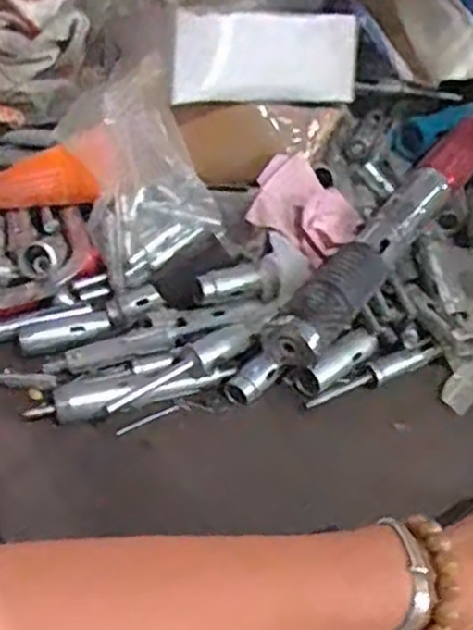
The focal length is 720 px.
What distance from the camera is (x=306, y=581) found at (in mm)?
327

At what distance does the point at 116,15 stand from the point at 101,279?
210mm

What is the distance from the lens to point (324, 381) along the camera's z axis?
521mm

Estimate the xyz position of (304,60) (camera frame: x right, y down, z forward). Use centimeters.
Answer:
(5.3, -19.7, 63.3)

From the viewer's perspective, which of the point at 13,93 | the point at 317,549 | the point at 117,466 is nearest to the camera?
the point at 317,549

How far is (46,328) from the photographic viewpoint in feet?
1.798

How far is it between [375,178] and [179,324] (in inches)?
9.07

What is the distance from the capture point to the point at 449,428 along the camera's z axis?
523mm

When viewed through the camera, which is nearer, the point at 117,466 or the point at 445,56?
the point at 117,466

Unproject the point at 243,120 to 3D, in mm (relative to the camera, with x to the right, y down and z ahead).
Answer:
(4, -147, 608)

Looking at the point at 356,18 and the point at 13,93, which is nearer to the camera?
the point at 13,93

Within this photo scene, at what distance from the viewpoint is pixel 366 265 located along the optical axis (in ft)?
1.786

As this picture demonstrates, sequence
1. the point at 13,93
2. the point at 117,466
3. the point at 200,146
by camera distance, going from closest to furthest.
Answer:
the point at 117,466 → the point at 13,93 → the point at 200,146

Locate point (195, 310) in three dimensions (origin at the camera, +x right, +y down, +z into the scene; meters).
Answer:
(-0.031, -0.001, 0.554)

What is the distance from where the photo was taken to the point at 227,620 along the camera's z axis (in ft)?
1.033

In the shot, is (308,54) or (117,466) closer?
(117,466)

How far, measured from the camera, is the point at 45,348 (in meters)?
0.542

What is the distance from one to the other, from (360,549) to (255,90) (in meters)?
0.406

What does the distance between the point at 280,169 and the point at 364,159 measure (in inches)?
3.89

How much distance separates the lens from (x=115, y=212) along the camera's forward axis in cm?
56.9

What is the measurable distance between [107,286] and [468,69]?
0.344 metres

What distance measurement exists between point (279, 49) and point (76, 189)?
0.636 feet

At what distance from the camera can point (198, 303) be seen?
1.819 ft
